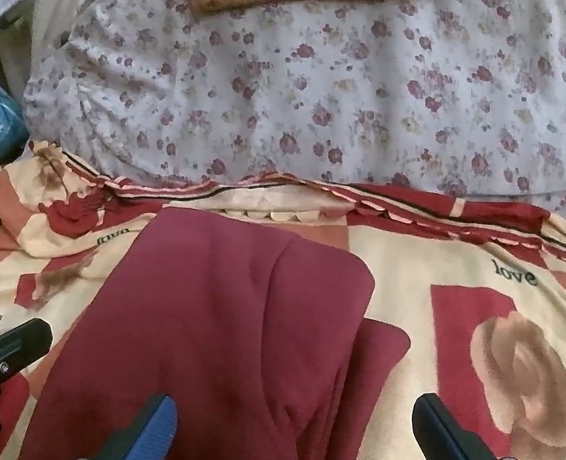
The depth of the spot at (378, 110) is 16.6 inches.
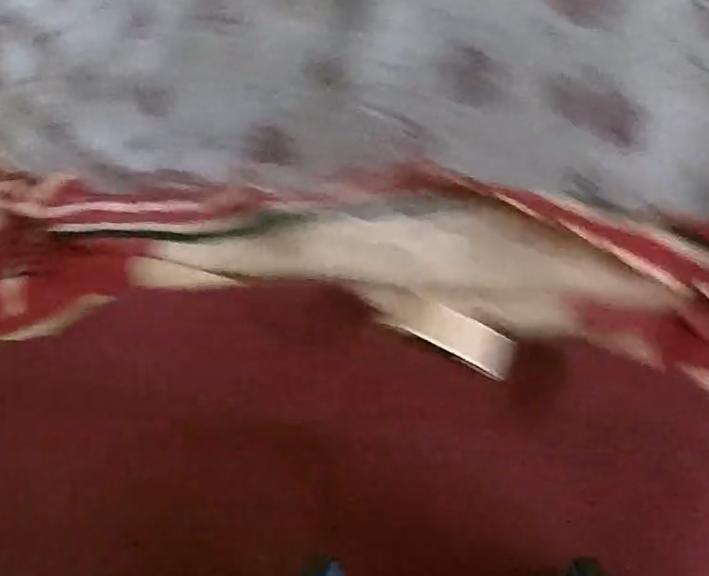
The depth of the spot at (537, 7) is 8.7 inches.
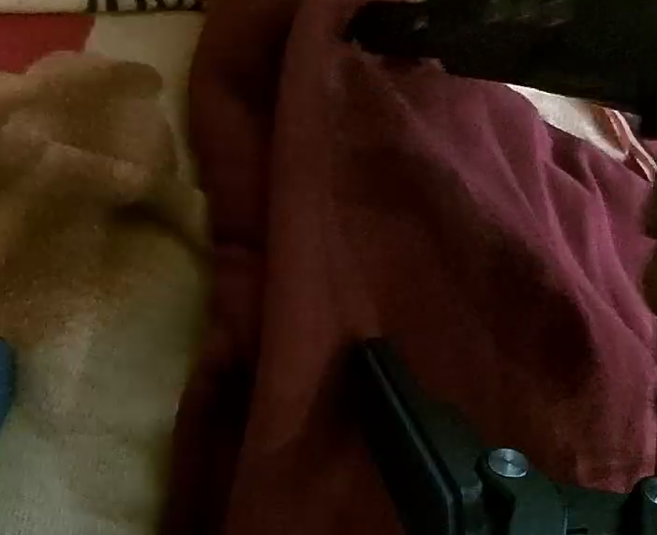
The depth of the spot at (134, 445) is 4.3 inches.
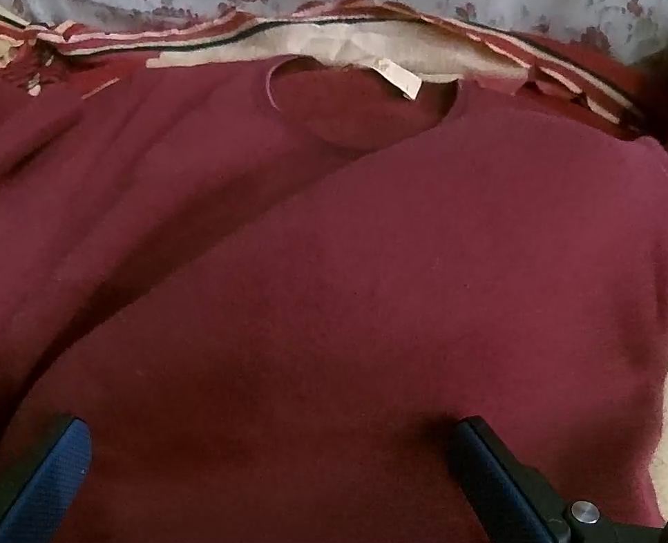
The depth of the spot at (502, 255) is 4.5 inches.
